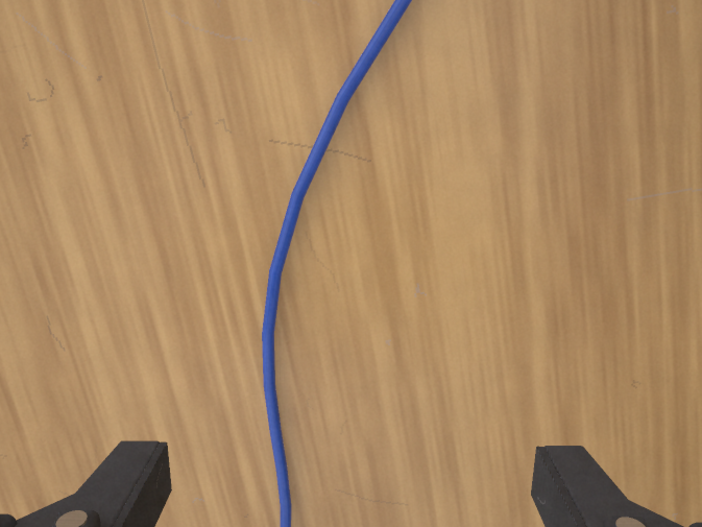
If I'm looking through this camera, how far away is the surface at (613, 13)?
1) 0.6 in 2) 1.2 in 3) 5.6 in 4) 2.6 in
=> 3
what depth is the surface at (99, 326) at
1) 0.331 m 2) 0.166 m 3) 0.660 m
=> 2
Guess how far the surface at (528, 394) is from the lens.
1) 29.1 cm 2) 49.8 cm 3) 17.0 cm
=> 3
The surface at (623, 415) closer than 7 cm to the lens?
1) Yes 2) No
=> 2
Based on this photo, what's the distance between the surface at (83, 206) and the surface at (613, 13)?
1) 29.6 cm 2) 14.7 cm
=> 2
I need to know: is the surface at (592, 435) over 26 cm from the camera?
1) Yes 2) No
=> 2
